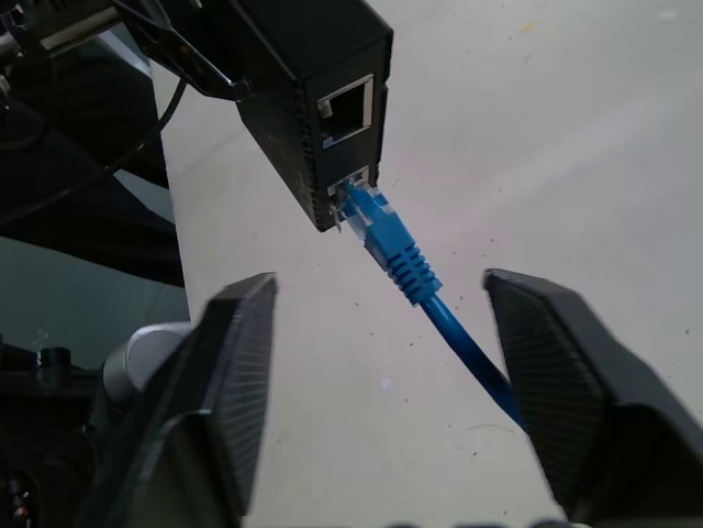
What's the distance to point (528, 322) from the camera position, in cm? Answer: 8.1
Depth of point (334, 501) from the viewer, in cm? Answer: 18.5
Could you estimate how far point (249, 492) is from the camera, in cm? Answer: 7.4
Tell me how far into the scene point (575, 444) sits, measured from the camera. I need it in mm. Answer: 68
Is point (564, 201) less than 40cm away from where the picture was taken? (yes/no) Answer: Yes
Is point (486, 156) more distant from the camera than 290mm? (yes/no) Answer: No
